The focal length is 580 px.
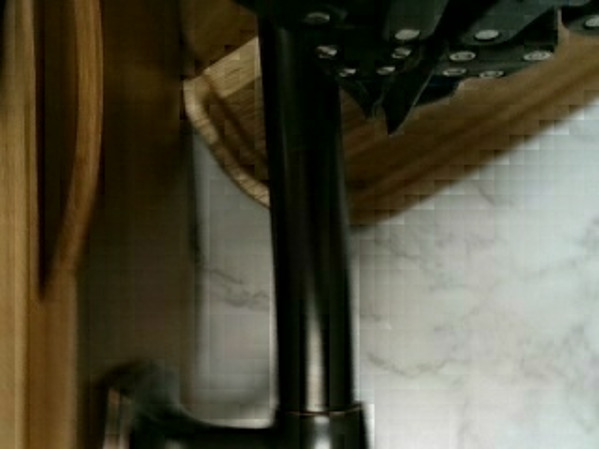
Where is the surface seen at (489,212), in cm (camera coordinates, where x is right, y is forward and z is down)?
(7.5, 23.3, -0.5)

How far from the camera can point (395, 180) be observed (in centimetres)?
22.8

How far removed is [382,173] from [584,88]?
3.22 inches

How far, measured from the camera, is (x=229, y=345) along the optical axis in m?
0.237

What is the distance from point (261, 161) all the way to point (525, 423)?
14.2cm

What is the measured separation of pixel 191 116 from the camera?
22.8 cm

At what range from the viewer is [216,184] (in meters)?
0.241

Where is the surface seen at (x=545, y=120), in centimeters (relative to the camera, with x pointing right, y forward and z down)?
(9.4, 22.6, -4.0)

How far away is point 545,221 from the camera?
0.756 ft

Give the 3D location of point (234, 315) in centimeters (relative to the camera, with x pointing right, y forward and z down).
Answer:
(-2.7, 23.8, 3.7)

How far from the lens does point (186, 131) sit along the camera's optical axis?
0.787 feet

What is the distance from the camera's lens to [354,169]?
0.752 feet

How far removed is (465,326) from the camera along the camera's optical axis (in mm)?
230

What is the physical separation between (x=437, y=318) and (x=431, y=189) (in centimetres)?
5.1

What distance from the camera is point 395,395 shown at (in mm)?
230

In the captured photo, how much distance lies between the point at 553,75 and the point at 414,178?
0.064 meters

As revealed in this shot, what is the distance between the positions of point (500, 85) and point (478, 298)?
3.26 inches

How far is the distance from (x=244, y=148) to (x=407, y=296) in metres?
0.088
